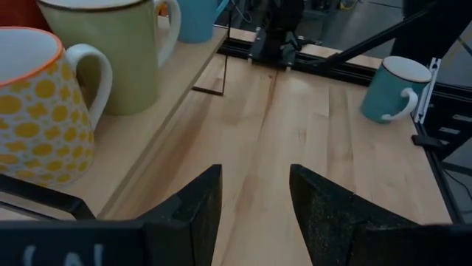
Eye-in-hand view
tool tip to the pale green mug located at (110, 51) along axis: 12.1 cm
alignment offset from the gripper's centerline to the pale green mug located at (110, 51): left: 12.1 cm, up: 5.4 cm
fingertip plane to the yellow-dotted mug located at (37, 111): 4.7 cm
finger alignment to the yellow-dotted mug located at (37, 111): left: 13.6 cm, up: 1.9 cm
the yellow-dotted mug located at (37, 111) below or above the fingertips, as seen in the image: above
